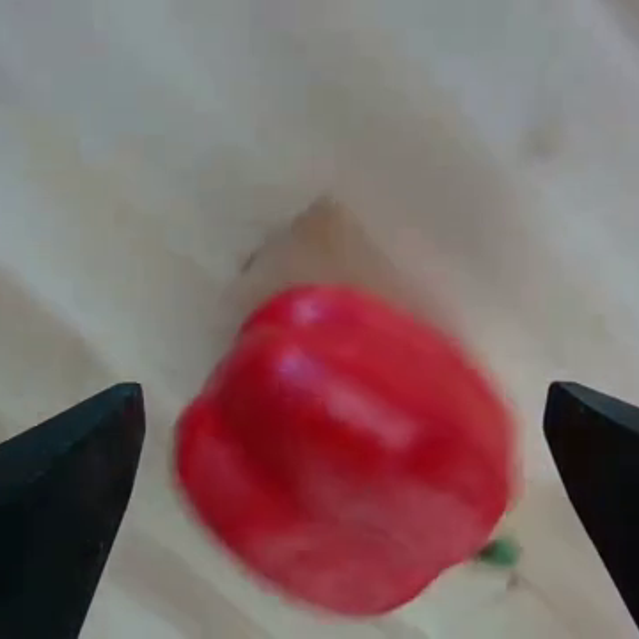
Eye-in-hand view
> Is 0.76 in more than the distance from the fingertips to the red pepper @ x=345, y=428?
No.
